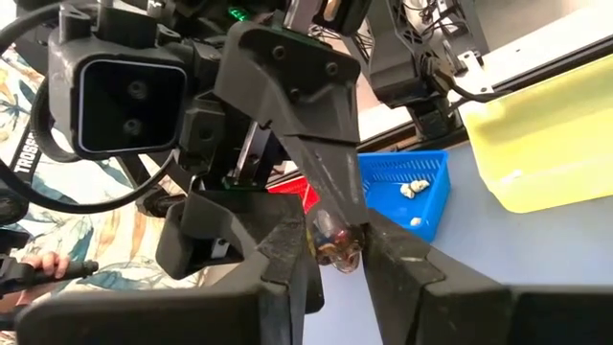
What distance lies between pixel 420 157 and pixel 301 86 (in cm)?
31.7

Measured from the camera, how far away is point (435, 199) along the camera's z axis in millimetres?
368

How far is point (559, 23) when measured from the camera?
0.47m

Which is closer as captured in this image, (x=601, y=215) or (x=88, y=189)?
(x=601, y=215)

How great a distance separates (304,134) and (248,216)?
5.4 cm

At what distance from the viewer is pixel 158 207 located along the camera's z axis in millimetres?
699

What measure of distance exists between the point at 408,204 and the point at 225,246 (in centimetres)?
30.6

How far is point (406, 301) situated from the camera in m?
0.07

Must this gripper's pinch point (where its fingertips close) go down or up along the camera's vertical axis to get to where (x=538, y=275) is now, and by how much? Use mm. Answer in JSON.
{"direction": "down", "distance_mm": 81}

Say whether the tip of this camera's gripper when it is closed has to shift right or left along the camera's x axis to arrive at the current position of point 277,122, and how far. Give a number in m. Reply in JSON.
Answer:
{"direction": "left", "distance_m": 0.021}

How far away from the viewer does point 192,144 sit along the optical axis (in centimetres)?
14.7

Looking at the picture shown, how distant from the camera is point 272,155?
0.17 meters

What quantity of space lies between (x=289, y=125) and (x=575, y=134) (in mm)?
394

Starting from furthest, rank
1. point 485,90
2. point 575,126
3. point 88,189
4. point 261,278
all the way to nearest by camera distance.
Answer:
1. point 88,189
2. point 485,90
3. point 575,126
4. point 261,278

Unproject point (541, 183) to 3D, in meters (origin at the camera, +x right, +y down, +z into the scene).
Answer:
(0.224, 0.014, 0.291)

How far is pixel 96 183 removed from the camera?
5.498ft

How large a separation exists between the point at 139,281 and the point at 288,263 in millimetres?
2016

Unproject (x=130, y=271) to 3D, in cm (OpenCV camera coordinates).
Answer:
(-97.5, 57.2, 172.1)

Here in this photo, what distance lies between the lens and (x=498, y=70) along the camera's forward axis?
0.49 m

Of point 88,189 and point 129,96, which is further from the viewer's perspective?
point 88,189

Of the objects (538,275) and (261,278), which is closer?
(261,278)

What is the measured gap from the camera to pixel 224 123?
0.15 metres

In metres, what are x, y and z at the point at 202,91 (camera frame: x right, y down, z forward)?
(-0.048, -0.036, 0.145)

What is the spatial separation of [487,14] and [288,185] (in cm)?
228.3

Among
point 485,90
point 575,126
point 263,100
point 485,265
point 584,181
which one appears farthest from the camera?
point 485,90

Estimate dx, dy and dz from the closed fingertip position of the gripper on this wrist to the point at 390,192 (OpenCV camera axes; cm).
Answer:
(11.6, 1.6, 35.5)

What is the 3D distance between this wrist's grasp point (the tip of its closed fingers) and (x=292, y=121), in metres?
0.04
